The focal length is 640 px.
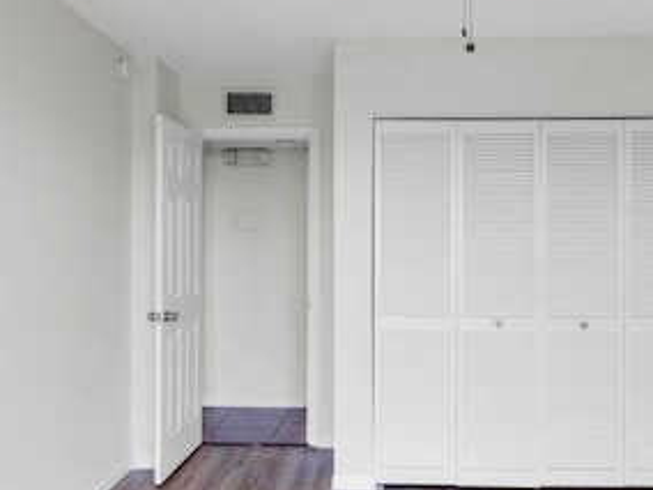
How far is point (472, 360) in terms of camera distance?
3.54 m

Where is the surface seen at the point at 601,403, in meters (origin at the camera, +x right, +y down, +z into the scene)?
(1.52, 0.87, 3.49)

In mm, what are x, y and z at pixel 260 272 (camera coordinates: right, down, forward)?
(-528, 223, 5318)

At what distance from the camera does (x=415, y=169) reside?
3.56 m

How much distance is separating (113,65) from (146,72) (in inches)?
12.1

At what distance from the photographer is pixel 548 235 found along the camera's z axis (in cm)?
350

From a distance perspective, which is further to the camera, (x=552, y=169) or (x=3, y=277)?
(x=552, y=169)

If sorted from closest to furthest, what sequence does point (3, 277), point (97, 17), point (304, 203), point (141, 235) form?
1. point (3, 277)
2. point (97, 17)
3. point (141, 235)
4. point (304, 203)

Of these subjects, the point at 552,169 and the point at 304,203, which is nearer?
the point at 552,169

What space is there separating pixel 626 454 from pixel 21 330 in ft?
10.2

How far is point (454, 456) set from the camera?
3.55 metres

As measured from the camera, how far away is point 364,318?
357 centimetres

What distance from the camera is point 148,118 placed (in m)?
3.99

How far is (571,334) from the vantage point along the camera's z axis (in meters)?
3.49

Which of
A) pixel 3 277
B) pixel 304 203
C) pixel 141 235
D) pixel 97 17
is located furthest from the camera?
pixel 304 203

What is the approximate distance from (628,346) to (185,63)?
10.3ft

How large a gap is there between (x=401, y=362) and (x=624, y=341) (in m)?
1.23

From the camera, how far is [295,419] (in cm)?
496

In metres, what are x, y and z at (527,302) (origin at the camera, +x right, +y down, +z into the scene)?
(1.12, 0.32, 3.51)

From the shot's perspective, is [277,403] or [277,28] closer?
[277,28]

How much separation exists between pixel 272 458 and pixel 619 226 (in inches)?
99.6

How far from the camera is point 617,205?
3.47 metres

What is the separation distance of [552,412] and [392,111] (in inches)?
74.5
